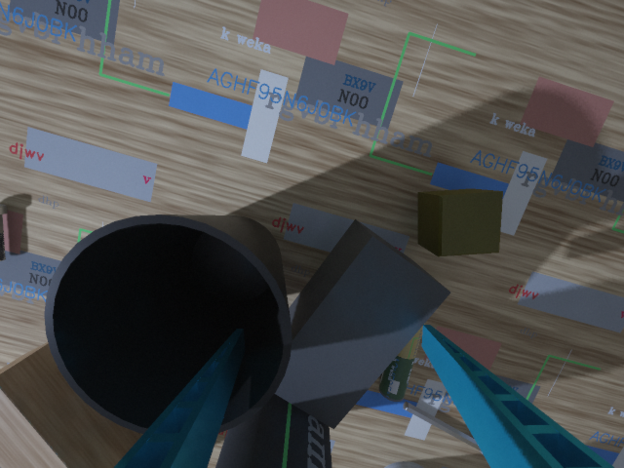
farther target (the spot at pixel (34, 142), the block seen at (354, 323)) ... the spot at pixel (34, 142)
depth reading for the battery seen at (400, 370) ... 20 cm
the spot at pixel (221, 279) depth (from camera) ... 20 cm
